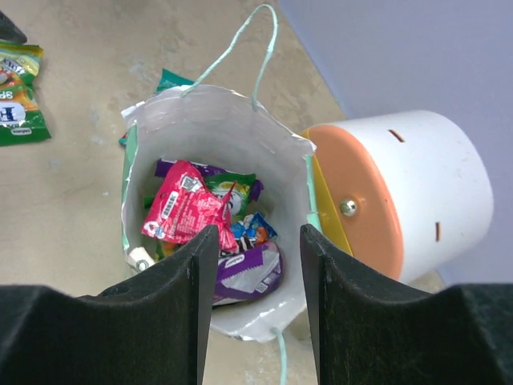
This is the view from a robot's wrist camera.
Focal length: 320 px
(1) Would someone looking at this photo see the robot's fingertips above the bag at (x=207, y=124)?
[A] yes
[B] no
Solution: [B] no
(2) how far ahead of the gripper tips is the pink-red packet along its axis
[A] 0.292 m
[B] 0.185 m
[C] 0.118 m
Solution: [C] 0.118 m
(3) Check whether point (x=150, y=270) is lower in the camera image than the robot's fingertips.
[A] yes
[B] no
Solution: [A] yes
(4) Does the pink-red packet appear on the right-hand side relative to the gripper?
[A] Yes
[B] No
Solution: [B] No
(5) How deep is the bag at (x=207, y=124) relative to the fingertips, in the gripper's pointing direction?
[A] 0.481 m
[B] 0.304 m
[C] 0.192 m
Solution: [C] 0.192 m
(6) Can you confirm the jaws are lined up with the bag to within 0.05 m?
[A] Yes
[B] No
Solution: [B] No
